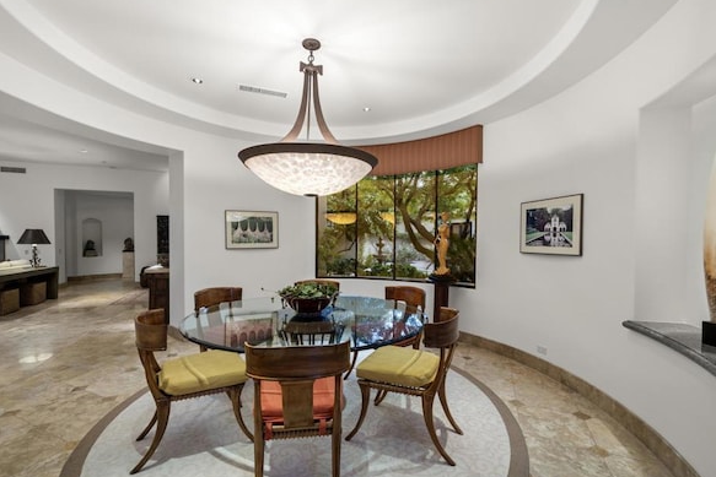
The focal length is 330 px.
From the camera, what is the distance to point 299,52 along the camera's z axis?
2997 millimetres

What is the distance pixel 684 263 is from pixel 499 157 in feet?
7.01

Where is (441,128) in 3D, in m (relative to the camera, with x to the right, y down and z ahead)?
(1.09, -1.44, 4.43)

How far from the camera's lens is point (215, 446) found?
7.48ft

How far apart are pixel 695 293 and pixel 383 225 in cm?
372

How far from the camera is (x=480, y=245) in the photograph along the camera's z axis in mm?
4395

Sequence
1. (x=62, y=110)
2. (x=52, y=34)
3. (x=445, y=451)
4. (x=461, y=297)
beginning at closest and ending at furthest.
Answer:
(x=445, y=451) → (x=52, y=34) → (x=62, y=110) → (x=461, y=297)

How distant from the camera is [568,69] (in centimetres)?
292

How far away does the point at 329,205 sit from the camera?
571 centimetres

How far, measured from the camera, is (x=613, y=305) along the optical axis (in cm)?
274

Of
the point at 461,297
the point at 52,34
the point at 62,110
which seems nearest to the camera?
the point at 52,34

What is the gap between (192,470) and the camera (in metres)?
2.04

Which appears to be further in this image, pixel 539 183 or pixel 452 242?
pixel 452 242

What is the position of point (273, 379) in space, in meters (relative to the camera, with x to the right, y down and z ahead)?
(-0.41, 0.69, 1.61)

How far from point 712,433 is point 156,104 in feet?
17.2

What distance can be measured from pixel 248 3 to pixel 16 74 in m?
2.24

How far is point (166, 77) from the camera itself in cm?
349

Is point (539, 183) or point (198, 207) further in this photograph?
point (198, 207)

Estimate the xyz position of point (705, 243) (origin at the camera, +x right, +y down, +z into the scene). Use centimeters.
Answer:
(186, 3, 182)

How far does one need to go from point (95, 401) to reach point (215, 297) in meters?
1.32

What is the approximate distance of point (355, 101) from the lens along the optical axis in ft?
13.4

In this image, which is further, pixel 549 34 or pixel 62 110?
pixel 62 110

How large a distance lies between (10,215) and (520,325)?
10.8 meters
